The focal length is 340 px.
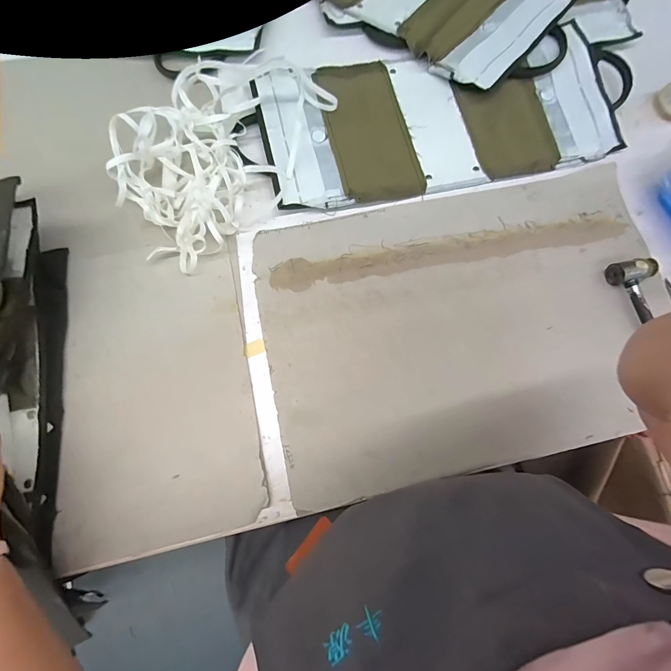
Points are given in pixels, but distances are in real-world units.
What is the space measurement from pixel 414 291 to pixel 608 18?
0.626 metres

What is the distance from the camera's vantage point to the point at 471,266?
47.2cm

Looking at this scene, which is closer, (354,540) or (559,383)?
(354,540)

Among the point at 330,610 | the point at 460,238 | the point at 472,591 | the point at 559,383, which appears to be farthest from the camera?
the point at 460,238

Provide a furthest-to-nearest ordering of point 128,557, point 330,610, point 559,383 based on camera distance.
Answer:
point 559,383
point 128,557
point 330,610

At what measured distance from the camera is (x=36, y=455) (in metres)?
0.379

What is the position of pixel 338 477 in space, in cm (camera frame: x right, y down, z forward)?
(0.3, 16.1, 38.9)

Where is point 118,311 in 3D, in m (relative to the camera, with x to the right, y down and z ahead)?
(-0.280, -0.031, 0.438)

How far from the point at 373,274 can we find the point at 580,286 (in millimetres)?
283

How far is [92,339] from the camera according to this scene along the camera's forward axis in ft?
1.391

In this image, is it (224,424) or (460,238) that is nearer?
(224,424)

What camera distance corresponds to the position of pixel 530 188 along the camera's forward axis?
501 millimetres

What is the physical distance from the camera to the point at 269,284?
452mm

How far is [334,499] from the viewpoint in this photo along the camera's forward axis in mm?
380

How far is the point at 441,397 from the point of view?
0.418 m

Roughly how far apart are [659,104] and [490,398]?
1.813 feet

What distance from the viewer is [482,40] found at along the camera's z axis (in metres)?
0.548

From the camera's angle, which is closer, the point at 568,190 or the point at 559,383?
the point at 559,383

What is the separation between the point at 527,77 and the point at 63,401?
0.788 meters

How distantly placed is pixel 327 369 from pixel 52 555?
1.139 ft

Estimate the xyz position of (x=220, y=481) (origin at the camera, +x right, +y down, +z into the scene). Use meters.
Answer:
(-0.129, 0.164, 0.384)

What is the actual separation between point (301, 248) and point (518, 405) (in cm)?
34.3

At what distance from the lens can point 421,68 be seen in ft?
1.801
